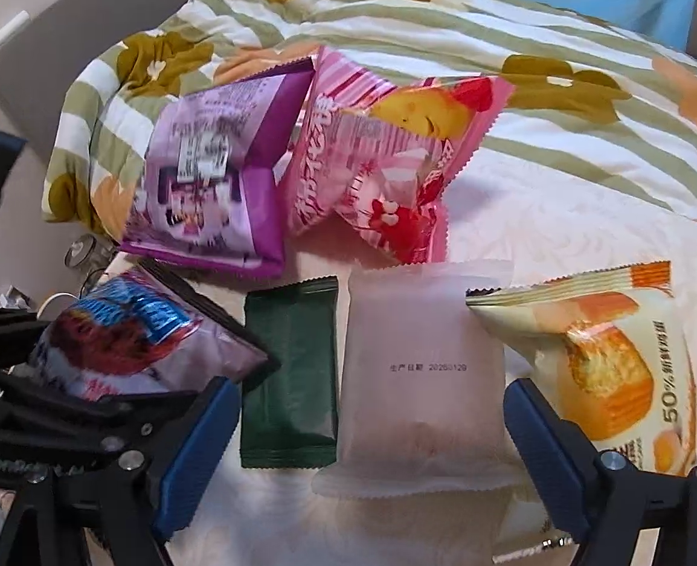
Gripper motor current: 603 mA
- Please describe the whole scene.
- Six or so sealed packets in purple, pink, dark green, pale white and cream are spread over a light-coloured surface. Striped floral fabric lies behind them. The black jaws of a gripper with blue pads reach in from the bottom corners.
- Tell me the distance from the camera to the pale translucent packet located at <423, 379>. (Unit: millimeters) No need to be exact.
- 132 millimetres
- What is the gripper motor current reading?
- The gripper motor current is 603 mA.
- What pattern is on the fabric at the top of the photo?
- It has green and white stripes with large brown and orange flowers.
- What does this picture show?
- It shows several packaged snacks lying on a pale surface next to striped floral fabric, with a gripper's dark jaws in the foreground.
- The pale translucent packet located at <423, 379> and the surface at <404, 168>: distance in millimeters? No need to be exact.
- 88 millimetres
